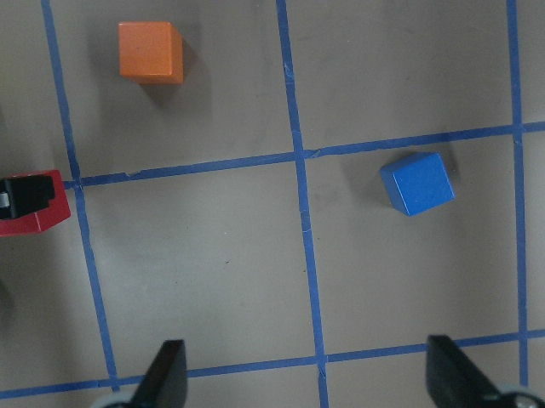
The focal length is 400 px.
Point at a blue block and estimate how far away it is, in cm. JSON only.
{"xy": [417, 183], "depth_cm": 38.4}
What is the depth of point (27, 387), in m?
0.47
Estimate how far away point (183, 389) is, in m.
0.14
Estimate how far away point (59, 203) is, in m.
0.38
